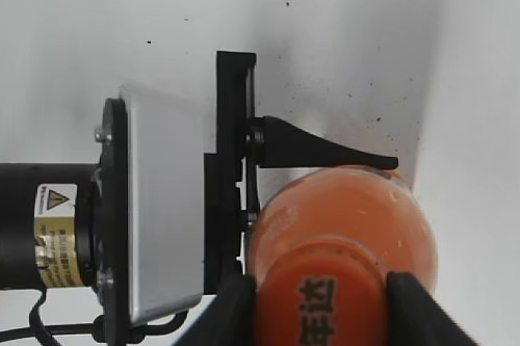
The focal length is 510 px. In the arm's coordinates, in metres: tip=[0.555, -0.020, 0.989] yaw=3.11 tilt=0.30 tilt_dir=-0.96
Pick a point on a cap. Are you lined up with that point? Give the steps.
Cap: at (322, 327)
Going straight down, the gripper lands at: (323, 311)
Error right in the image ≈ 0.001 m
Error up in the image ≈ -0.002 m
Image right, in the arm's axes = (cos(yaw), sin(yaw)) = (cos(3.11), sin(3.11)) = (-1.000, 0.032)
Image up, in the arm's axes = (-sin(yaw), cos(yaw)) = (-0.032, -1.000)
Move = error right × image right + error up × image up = 0.001 × (-1.000, 0.032) + (-0.002) × (-0.032, -1.000) = (-0.001, 0.002) m
New position = tip + move = (0.555, -0.020) + (-0.001, 0.002) = (0.554, -0.018) m
Distance to move = √((-0.001)² + 0.002²) = 0.002 m
Lined up (within 0.02 m)? 0.002 < 0.02, so yes
